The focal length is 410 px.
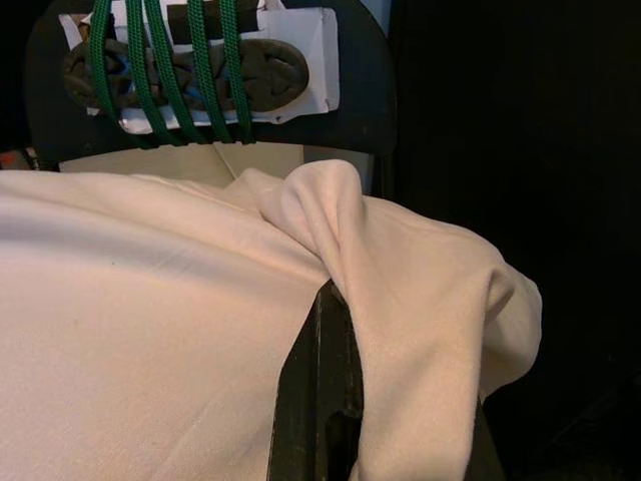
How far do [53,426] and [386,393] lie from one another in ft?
0.247

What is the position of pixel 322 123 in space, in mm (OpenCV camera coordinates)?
(1, -120, 439)

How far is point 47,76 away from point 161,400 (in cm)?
45.1

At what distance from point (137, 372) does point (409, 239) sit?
0.077 m

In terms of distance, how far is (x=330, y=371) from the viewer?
0.071 metres

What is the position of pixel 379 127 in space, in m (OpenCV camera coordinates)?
(0.064, -0.118, 0.449)

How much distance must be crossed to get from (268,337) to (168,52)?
381 mm

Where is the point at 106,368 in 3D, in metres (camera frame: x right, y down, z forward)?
(-0.052, 0.032, 0.097)

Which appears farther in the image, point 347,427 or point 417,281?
point 417,281

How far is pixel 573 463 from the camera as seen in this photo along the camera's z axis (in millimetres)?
799

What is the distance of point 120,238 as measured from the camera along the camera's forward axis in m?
0.122

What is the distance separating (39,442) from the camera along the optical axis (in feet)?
0.286

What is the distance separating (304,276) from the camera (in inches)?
4.60

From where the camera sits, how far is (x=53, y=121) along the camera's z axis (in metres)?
0.431

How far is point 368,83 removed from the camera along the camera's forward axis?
42.8 centimetres

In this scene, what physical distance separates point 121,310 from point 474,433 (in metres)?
0.092

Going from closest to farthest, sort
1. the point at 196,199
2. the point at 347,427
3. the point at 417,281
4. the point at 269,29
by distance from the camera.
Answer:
1. the point at 347,427
2. the point at 417,281
3. the point at 196,199
4. the point at 269,29

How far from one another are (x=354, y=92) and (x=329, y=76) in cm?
3.1

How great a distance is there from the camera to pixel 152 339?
104 mm

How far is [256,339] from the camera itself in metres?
0.107

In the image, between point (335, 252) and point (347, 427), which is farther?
point (335, 252)

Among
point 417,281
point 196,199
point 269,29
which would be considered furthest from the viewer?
point 269,29
